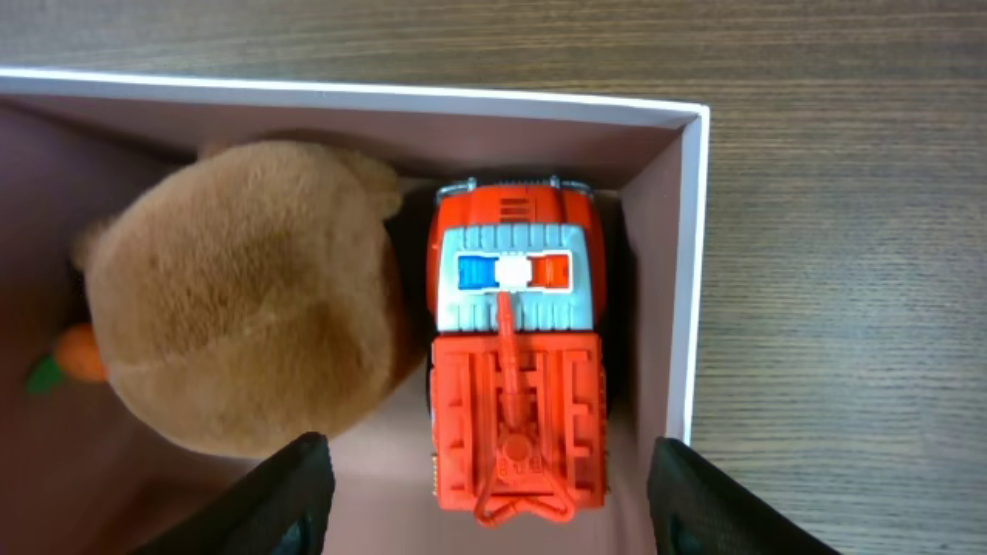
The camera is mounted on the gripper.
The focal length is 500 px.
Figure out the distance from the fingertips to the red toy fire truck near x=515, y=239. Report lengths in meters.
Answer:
approximately 0.060 meters
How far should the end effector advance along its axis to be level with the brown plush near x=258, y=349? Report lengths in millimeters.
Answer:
approximately 33 millimeters
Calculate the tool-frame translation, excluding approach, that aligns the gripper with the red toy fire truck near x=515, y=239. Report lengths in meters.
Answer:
right: 0.007 meters and up: 0.024 meters
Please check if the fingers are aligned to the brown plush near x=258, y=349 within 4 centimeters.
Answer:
no
